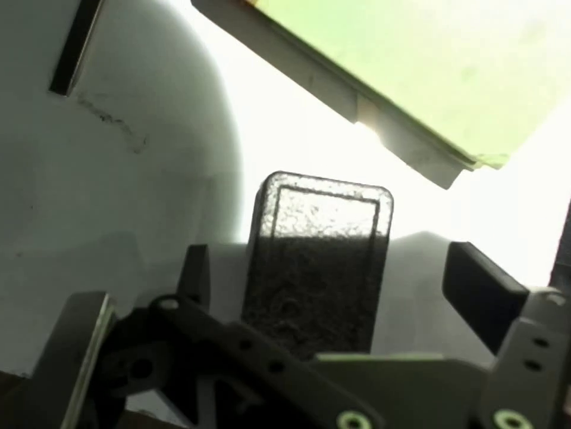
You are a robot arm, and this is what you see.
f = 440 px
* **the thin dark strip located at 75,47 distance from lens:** 0.197 metres
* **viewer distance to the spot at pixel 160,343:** 0.111 metres
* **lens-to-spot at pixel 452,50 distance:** 0.157 metres
